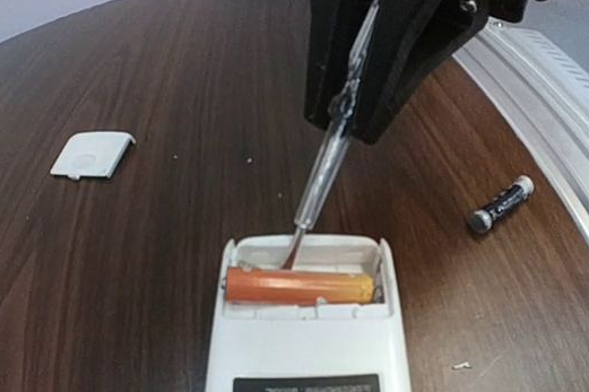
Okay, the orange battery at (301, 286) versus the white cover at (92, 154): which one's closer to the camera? the orange battery
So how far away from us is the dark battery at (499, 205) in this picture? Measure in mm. about 151 mm
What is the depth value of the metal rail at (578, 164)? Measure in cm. about 17.8 cm
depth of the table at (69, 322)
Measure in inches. about 5.4 in
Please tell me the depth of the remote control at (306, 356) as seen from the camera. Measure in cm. about 9.4 cm
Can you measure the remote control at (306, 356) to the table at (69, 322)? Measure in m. about 0.108 m
